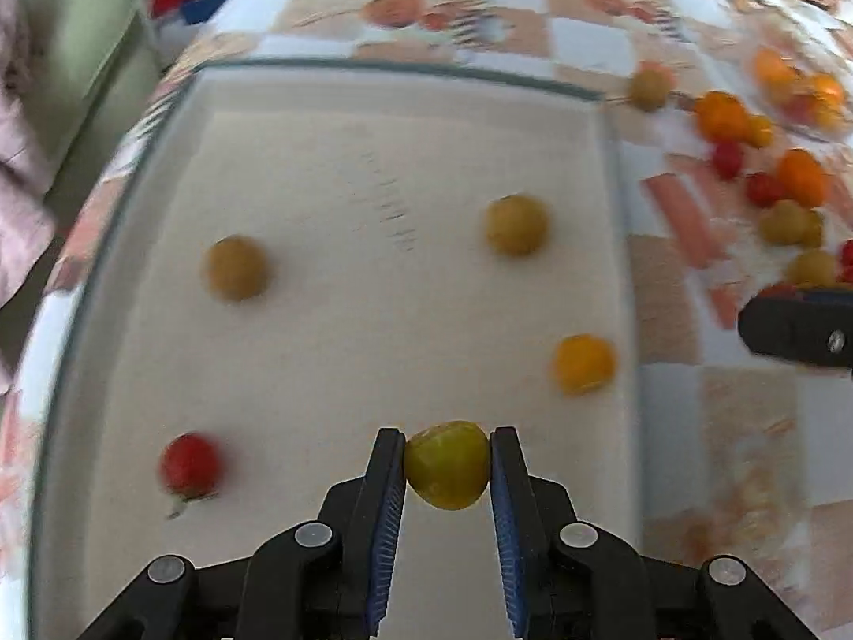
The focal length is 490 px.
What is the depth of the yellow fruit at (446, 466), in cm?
11.8
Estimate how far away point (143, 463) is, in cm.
15.8
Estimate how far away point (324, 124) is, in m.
0.23
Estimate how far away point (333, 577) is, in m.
0.07
